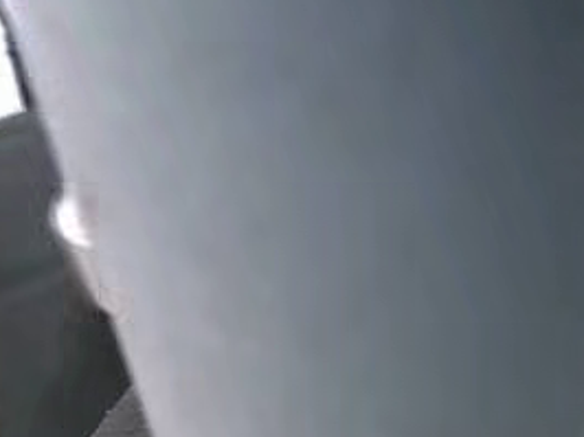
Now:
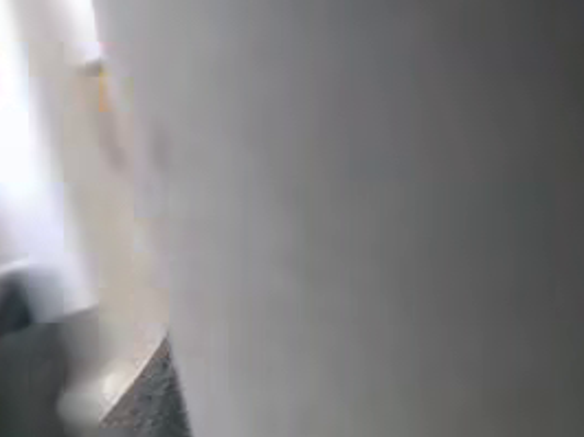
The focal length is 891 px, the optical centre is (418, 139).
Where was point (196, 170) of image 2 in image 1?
moved
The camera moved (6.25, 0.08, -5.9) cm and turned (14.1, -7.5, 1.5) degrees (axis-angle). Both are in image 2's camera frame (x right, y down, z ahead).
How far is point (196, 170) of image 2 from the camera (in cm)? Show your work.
In image 1: it moved, so can't triangulate
Estimated depth ≈ 5.1 cm
